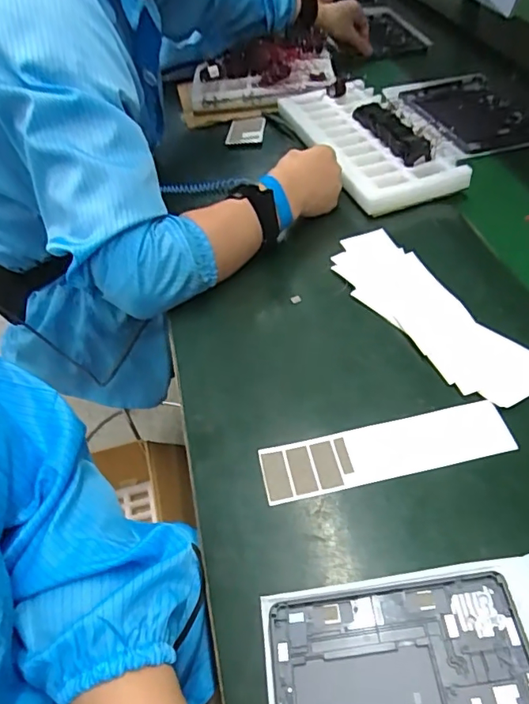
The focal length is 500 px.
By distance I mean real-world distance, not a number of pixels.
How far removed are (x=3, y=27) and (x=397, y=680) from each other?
2.110 feet

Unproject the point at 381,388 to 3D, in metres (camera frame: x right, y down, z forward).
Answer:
(0.113, 0.040, 0.473)

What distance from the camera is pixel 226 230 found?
0.62m

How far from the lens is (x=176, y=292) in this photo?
1.889 ft

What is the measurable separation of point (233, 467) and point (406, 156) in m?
0.53

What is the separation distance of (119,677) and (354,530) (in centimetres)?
19.1

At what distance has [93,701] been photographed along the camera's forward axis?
0.25 meters

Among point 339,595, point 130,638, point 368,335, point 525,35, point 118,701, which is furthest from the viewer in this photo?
point 525,35

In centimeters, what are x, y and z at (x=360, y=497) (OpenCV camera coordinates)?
(7.8, 12.1, 38.7)

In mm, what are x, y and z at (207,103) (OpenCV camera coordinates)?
(-90, -409, 1005)

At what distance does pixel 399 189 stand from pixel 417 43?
683 millimetres

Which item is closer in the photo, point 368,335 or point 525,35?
point 368,335

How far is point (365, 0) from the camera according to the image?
1.48 metres

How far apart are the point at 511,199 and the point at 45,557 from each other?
685 mm

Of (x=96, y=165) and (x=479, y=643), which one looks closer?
(x=479, y=643)

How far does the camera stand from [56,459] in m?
0.33

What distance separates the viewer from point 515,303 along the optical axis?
52.8 centimetres

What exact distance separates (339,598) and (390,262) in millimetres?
409

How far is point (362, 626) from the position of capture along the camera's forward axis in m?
0.31

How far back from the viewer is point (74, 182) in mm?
555

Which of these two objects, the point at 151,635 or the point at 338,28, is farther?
the point at 338,28

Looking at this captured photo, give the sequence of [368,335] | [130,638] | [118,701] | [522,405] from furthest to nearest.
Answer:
[368,335] → [522,405] → [130,638] → [118,701]

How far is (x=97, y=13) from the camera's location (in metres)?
0.58
